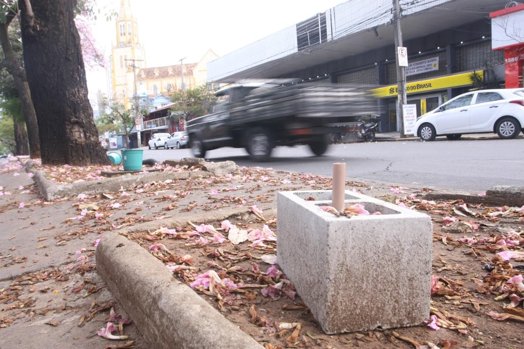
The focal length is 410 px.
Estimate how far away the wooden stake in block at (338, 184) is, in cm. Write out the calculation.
Edge pixels: (339, 162), (337, 211)
Actual span ≈ 21.7 cm
Span in the image = √((339 - 337)² + (211 - 162)²) = 49 px
Depth = focal length × actual span / span in the image = 410 × 21.7 / 49 = 181.6 cm
